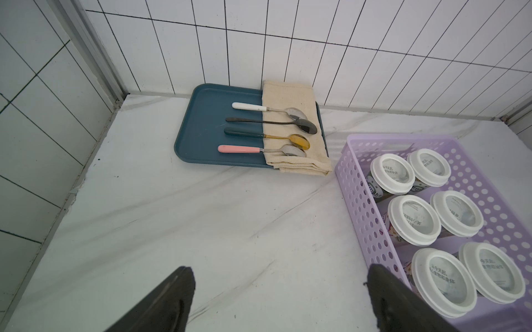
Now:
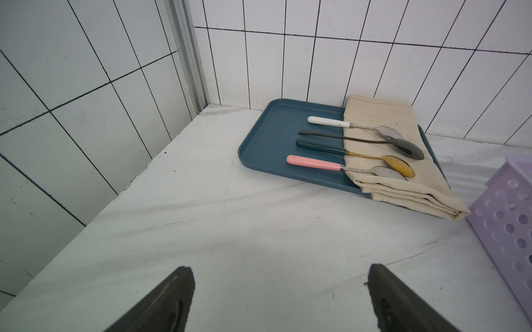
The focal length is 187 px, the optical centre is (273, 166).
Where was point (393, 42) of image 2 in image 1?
[292, 37]
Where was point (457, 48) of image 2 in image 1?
[336, 43]
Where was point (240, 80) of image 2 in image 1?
[158, 67]
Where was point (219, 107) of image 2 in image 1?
[141, 97]
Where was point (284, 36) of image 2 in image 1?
[196, 26]
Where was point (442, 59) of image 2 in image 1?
[327, 51]
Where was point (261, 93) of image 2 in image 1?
[183, 79]
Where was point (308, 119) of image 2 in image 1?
[233, 105]
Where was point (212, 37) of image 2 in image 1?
[113, 23]
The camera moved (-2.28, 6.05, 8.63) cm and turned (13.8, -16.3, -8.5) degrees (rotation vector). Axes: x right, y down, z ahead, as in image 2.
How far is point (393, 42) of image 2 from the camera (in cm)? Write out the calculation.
Same point in image 1: (292, 37)
Lens distortion: small, but non-square pixels can throw off triangulation
Depth by eye: about 32.5 cm
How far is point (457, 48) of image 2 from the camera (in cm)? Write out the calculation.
Same point in image 1: (336, 43)
Lens distortion: small, but non-square pixels can throw off triangulation
Depth by eye: about 30.2 cm
